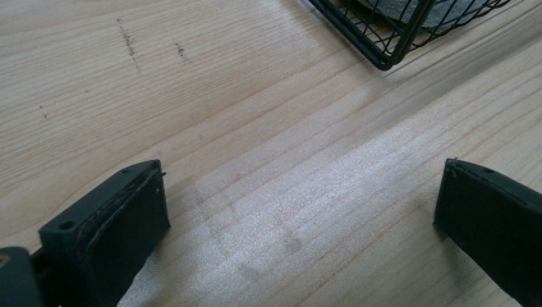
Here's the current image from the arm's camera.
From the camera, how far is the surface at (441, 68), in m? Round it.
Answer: 0.13 m, roughly.
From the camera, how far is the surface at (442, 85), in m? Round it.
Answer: 0.12 m, roughly.
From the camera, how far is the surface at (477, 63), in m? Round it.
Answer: 0.13 m, roughly.
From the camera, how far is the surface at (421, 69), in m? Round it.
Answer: 0.13 m, roughly.
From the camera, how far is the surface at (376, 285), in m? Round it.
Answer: 0.09 m, roughly.
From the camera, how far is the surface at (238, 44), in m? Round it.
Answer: 0.13 m, roughly.
